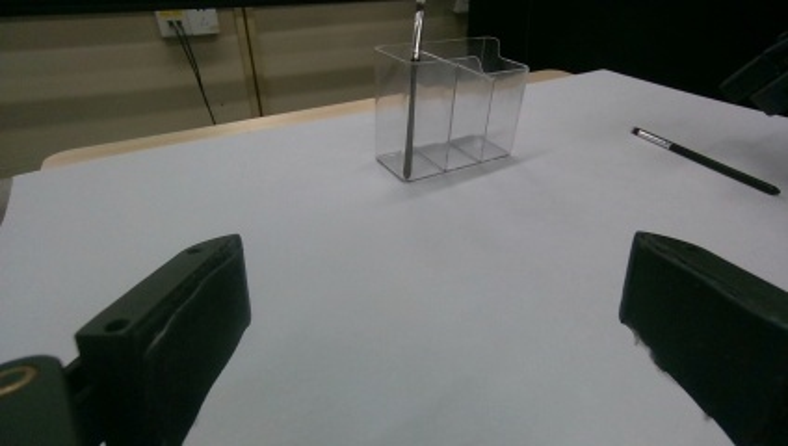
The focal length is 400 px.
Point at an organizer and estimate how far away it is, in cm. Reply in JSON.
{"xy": [467, 90], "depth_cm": 32.8}
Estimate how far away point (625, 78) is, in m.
0.641
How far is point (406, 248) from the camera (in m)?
0.277
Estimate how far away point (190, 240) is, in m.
0.278
